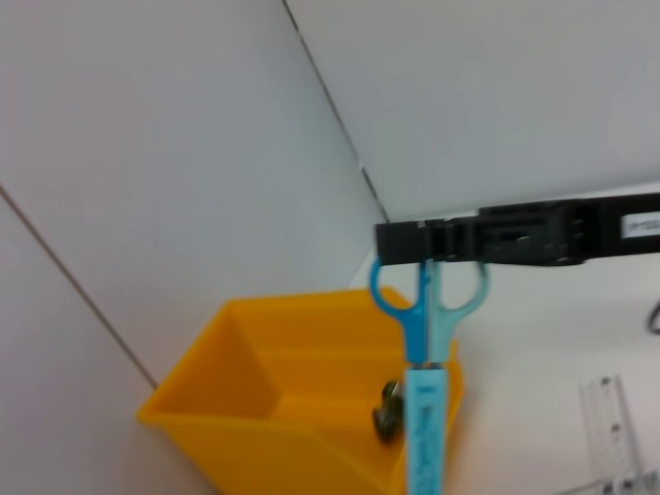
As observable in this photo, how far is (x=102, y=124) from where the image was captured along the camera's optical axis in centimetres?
51.1

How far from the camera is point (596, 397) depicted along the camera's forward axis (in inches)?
18.47

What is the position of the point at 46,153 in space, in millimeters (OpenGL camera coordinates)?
(-205, 72, -470)

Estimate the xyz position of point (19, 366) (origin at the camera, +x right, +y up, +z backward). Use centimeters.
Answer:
(-20.9, -8.0, -43.7)

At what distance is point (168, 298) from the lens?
544 millimetres

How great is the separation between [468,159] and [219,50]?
308 millimetres

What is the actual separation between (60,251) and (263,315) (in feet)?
0.591

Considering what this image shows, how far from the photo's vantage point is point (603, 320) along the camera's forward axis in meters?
0.528

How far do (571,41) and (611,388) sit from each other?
335mm

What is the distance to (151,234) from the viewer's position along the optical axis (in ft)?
1.760

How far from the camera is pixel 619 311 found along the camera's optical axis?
528mm

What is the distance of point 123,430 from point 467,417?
0.273 meters

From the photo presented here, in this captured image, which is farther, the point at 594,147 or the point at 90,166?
the point at 594,147

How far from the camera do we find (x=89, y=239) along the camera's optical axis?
0.490 meters

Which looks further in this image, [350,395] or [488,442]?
[350,395]

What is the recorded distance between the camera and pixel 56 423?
0.454 metres

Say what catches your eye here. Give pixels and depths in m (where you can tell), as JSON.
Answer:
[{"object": "scissors", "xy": [425, 350]}, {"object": "yellow can", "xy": [299, 391], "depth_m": 0.610}]

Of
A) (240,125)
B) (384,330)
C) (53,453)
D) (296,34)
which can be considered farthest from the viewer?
(296,34)
